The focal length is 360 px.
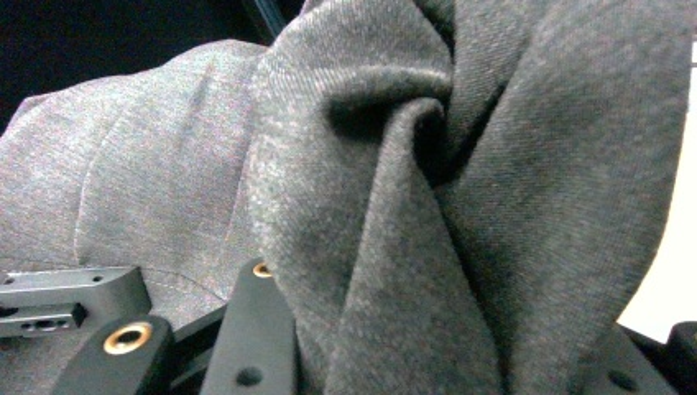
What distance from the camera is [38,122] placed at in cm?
13.9

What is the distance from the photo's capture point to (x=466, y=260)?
0.070 meters

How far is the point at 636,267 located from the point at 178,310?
116mm

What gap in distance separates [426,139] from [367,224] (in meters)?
0.023

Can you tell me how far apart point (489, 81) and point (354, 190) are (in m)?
0.032

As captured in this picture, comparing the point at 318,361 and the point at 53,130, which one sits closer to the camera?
the point at 318,361

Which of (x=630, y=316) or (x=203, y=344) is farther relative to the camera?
(x=630, y=316)

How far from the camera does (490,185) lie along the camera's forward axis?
0.064 meters

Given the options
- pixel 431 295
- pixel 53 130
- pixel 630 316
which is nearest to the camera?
pixel 431 295

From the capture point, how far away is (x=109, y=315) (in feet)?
0.406

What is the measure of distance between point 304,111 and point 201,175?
2.81 inches

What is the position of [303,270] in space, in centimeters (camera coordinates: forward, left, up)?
(6.3, 0.8, -1.3)

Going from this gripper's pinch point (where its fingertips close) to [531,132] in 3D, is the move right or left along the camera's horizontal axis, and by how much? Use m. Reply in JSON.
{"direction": "right", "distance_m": 0.022}

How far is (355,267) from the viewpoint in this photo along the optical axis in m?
0.060

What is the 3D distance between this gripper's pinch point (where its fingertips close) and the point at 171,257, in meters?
0.072

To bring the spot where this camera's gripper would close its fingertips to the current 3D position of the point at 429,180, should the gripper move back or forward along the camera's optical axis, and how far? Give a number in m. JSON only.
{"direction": "back", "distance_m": 0.038}

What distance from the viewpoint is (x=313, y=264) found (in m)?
0.063

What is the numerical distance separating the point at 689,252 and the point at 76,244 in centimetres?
38.9

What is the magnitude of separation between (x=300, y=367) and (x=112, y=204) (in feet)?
0.313

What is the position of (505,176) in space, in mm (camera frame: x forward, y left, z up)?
(63, -28, 4)

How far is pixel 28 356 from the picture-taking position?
12.9 cm

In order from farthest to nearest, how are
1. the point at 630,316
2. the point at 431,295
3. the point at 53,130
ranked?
the point at 630,316, the point at 53,130, the point at 431,295

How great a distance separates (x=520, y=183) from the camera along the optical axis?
0.204ft

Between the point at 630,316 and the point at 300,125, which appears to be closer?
the point at 300,125

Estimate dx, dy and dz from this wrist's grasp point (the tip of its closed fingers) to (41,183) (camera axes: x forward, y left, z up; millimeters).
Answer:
(13, 117, 11)

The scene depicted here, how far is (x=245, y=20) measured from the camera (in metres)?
1.377

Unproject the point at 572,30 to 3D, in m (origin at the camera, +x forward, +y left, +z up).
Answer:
(0.056, -0.036, 0.026)
